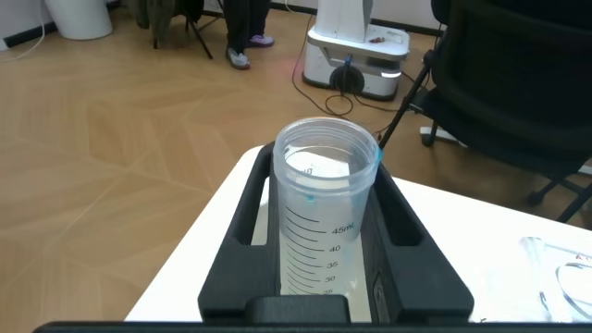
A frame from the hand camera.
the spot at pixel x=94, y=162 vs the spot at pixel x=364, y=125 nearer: spot at pixel x=94, y=162
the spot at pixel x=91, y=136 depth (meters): 1.36
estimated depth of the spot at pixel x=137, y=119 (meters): 1.47
